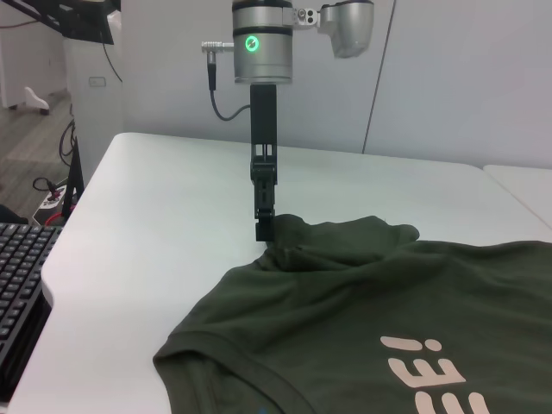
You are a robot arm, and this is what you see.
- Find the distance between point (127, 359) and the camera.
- Roughly 0.38 m
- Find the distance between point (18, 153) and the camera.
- Roughly 2.56 m
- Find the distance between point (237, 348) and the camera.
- Roughly 0.39 m
